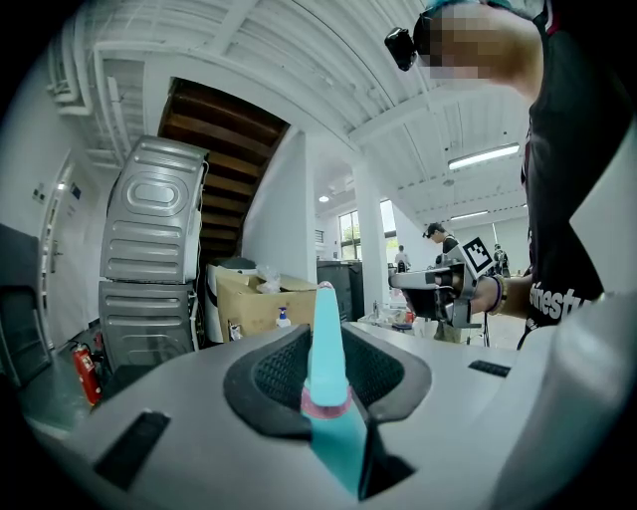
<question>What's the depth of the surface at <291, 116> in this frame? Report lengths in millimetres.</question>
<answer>I'd say 1142mm.</answer>
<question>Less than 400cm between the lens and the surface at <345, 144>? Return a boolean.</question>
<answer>True</answer>
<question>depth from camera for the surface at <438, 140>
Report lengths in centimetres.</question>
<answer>148.7cm or so.</answer>
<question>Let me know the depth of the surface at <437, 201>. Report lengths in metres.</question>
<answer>It's 3.262m away.</answer>
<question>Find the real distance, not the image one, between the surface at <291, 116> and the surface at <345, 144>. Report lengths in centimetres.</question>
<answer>It comes to 70.6cm.</answer>
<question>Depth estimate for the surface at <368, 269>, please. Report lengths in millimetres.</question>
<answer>Somewhere near 1696mm.</answer>
